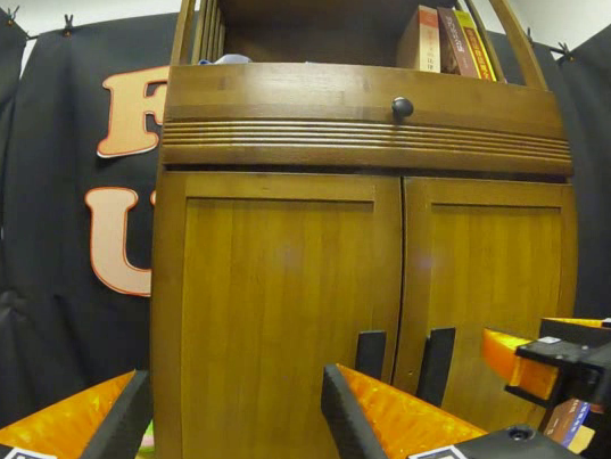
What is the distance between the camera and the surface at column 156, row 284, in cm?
36.6 cm.

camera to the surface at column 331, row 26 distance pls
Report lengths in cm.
80.7 cm.

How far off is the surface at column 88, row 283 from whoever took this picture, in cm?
85.7 cm.

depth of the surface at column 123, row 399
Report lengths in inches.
4.4 in.

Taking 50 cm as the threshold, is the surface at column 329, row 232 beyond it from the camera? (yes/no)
No.

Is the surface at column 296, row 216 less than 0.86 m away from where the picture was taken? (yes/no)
Yes.

